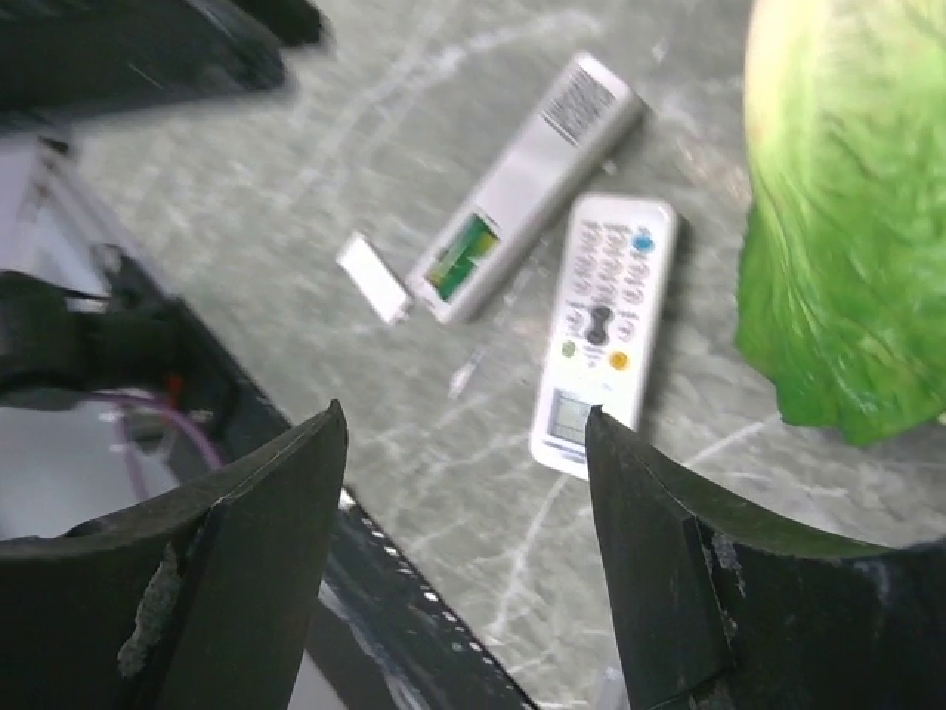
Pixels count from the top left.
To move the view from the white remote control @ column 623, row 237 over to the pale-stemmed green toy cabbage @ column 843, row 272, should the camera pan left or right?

right

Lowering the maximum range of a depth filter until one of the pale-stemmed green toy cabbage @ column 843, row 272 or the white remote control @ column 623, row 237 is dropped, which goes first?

the white remote control

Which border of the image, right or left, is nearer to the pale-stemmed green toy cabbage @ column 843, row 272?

right

